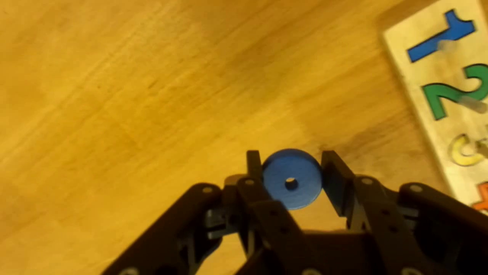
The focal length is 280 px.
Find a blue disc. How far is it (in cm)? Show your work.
Position in the image: (292, 175)
Edge pixels: (291, 149), (293, 209)
Apparent size = sqrt((293 - 291)^2 + (209 - 149)^2) = 60 px
True size ≈ 3.5 cm
Distance = focal length * true size / apparent size = 280 * 3.5 / 60 = 16.3 cm
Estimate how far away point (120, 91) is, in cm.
23.6
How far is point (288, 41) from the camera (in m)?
0.204
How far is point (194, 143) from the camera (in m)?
0.246
